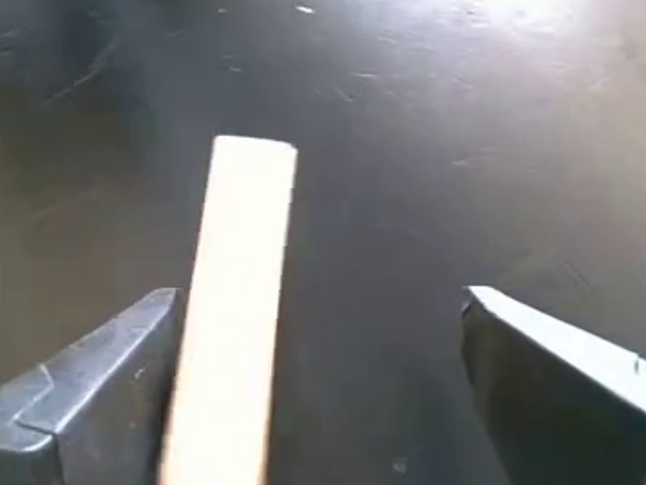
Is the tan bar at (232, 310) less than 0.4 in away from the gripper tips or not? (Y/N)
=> N
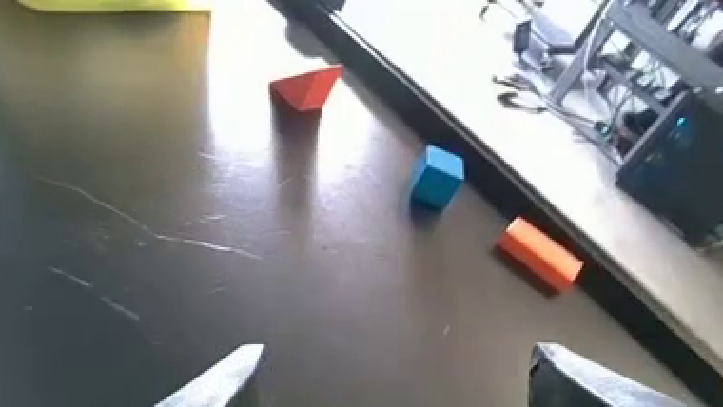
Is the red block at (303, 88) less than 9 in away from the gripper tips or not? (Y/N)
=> N
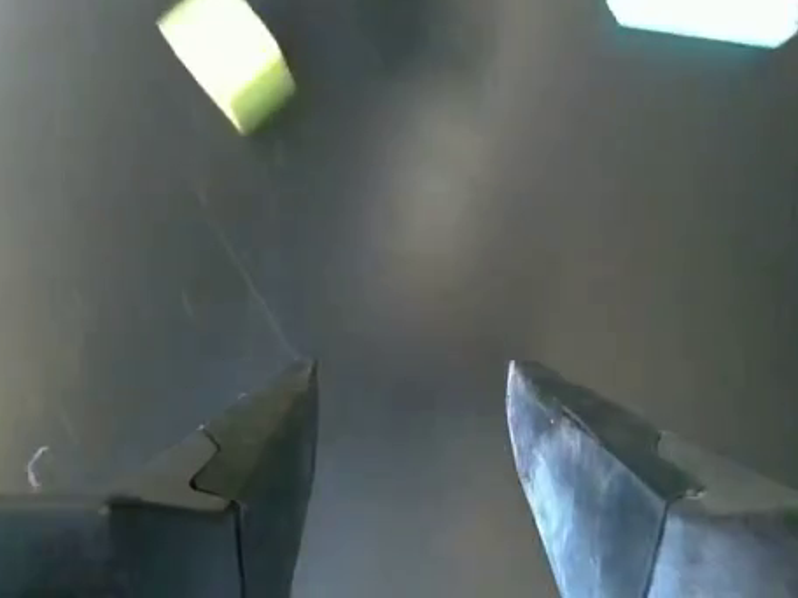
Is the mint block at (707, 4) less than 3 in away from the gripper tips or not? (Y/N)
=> N
